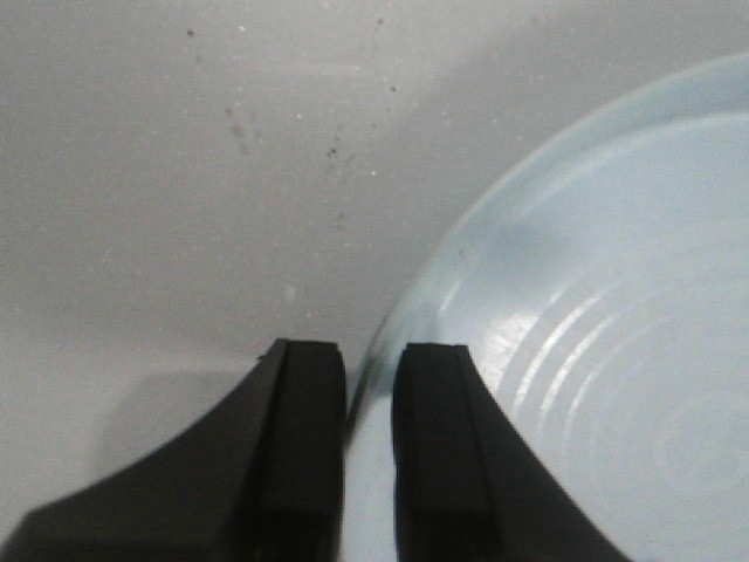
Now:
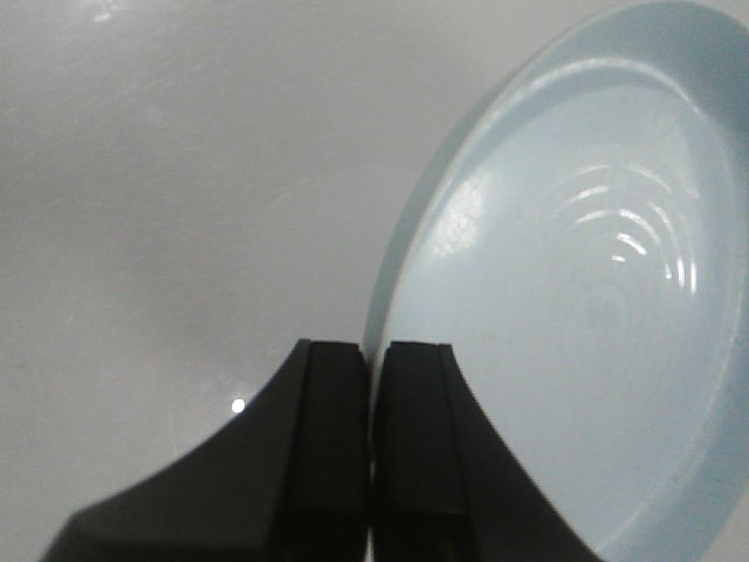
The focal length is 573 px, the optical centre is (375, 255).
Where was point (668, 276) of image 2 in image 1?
out of view
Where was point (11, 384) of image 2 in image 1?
[513, 42]
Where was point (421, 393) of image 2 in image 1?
on the gripper
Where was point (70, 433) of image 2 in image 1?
[570, 160]
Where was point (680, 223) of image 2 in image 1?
out of view
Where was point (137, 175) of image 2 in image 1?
out of view
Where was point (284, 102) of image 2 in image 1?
out of view
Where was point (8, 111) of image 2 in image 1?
out of view
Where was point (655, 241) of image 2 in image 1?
out of view
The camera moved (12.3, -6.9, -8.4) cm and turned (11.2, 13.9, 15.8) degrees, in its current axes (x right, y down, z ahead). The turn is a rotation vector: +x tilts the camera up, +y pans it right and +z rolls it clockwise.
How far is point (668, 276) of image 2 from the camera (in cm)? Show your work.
Match in image 1: out of view, so can't triangulate
Depth by eye ≈ 17.5 cm
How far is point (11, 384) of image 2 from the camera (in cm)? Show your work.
Match in image 1: (513, 42)
Lens distortion: small
Corrected for the turn = (513, 42) rotated by (-11.2, -13.9, -15.8) degrees = (326, 155)
Parallax in x = 326 - 11 = 315 px
Pixels from centre = 326 - 375 = -49 px
Depth = (focal length × move right - pixels from centre × move ahead) / parallax = (573 × 12.3 - (-49) × (-8.4)) / 315 = (7047.9 - 411.6) / 315 = 6636.3 / 315 = 21.1 cm
